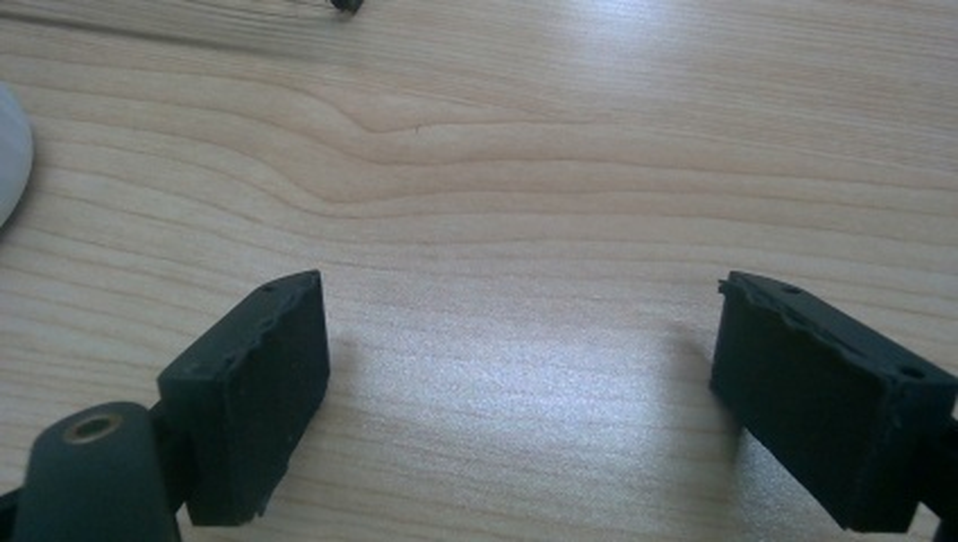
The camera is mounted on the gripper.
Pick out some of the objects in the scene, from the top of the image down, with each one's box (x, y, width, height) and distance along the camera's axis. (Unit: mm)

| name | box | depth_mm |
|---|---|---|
| small black object | [712, 271, 246, 262] | 66 |
| small black object | [0, 271, 330, 271] | 67 |

